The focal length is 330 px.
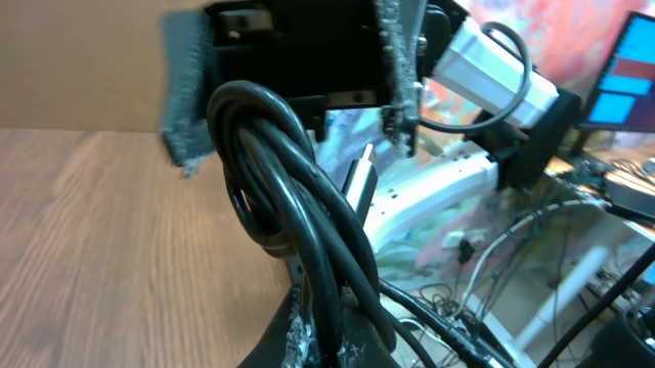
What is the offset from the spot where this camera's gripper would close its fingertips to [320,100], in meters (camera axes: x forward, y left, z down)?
(0.084, 0.003, -0.079)

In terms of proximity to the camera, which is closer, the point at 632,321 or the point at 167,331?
the point at 632,321

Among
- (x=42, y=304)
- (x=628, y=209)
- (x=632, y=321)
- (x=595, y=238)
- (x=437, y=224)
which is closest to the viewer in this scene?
(x=632, y=321)

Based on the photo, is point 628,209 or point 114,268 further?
point 628,209

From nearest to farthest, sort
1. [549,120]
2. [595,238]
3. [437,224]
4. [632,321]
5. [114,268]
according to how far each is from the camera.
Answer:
[632,321]
[549,120]
[114,268]
[595,238]
[437,224]

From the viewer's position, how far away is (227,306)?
1.533 ft

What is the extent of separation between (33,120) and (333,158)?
73.0 cm

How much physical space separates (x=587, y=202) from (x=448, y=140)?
447 mm

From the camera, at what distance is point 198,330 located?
0.43m

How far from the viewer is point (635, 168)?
1254mm

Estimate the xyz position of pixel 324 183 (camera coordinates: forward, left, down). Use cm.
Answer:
(8.4, 0.1, 0.0)

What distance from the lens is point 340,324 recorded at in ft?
0.25

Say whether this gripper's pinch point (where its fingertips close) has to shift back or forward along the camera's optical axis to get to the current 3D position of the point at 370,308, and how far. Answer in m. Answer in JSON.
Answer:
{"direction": "back", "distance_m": 0.017}

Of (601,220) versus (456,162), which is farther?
(601,220)

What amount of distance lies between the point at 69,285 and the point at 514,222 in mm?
1216

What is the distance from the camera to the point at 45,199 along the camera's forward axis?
1.820ft

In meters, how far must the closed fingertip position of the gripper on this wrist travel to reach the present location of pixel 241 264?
0.47

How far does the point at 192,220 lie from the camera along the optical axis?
0.59 meters

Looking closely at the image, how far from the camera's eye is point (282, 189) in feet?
0.26

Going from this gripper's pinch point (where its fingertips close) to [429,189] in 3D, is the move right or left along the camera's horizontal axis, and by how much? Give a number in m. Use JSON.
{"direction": "right", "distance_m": 0.121}

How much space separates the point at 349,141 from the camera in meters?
1.02

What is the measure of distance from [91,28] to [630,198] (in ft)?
4.82

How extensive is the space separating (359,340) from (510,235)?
1.27m

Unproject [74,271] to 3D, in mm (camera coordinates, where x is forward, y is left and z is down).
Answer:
(459, 355, 121)

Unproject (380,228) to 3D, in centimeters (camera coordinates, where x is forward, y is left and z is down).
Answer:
(38.3, -5.9, 5.1)

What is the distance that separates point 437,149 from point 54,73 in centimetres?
105.0

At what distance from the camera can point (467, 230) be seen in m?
1.44
